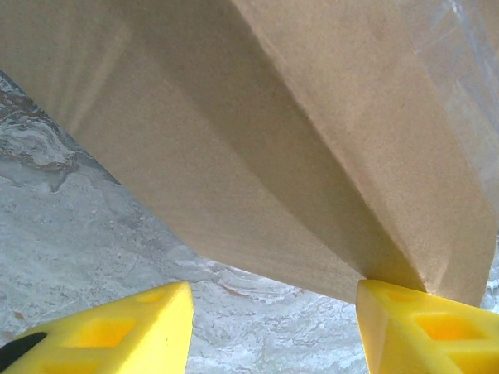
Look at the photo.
1. What about the express box at pixel 273,125, within 5 inches of the jaw tips? Answer in JSON.
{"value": true}
